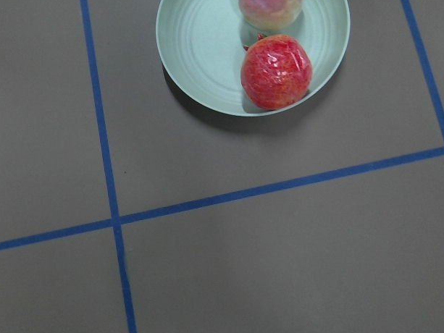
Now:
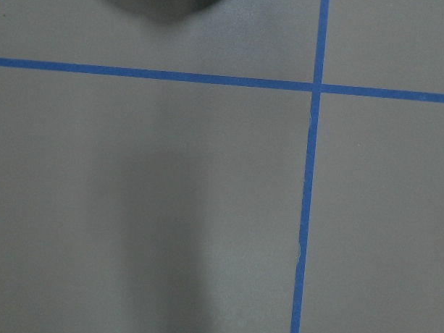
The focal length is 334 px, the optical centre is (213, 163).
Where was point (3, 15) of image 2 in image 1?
[124, 172]
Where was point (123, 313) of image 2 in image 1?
out of view
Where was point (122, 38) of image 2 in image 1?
[245, 159]
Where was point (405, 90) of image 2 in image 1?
out of view
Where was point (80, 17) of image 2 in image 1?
[198, 152]
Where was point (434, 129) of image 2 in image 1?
out of view
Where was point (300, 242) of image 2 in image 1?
out of view
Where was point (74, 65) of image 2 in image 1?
[207, 199]
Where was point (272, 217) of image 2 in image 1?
out of view
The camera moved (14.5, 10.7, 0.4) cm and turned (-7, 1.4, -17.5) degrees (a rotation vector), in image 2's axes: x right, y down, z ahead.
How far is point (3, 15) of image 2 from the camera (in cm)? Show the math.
Match in image 1: (124, 172)
Lens distortion: small
Corrected for the turn = (124, 172) rotated by (7, -1.4, 17.5) degrees = (122, 103)
Shift in x = 122 − 3 = 119 px
Pixels from centre = 122 − 213 = -91 px
Depth = (focal length × move right − pixels from centre × move ahead) / shift = (334 × 14.5 − (-91) × 0.4) / 119 = (4843 − (-36.4)) / 119 = 4879.4 / 119 = 41.0 cm
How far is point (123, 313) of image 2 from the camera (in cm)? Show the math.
Match in image 1: out of view, so can't triangulate
Depth by eye ≈ 39.7 cm
